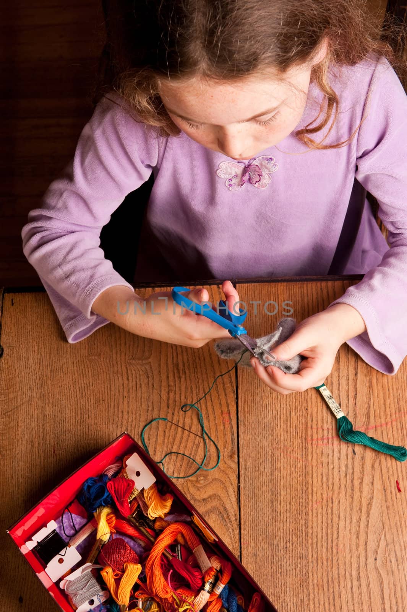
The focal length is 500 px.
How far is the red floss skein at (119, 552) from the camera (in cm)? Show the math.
Edge pixels: (114, 538), (136, 563)
True size ≈ 4.4 cm
Apparent size = √((136 − 114)² + (563 − 538)²) = 33 px
Distance from the camera = focal length × true size ÷ apparent size = 500 × 4.4 ÷ 33 = 66.7 cm
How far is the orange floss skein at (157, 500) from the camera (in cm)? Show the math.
Edge pixels: (154, 483), (154, 518)
True size ≈ 4.6 cm
Apparent size = 518 − 483 = 35 px
Distance from the camera = focal length × true size ÷ apparent size = 500 × 4.6 ÷ 35 = 65.7 cm
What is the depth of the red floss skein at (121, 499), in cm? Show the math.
Edge pixels: (124, 477), (124, 517)
True size ≈ 5.3 cm
Apparent size = 517 − 477 = 40 px
Distance from the camera = focal length × true size ÷ apparent size = 500 × 5.3 ÷ 40 = 66.2 cm
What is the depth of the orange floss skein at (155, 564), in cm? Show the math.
Edge pixels: (147, 584), (198, 539)
True size ≈ 8.9 cm
Apparent size = √((198 − 147)² + (584 − 539)²) = 68 px
Distance from the camera = focal length × true size ÷ apparent size = 500 × 8.9 ÷ 68 = 65.4 cm
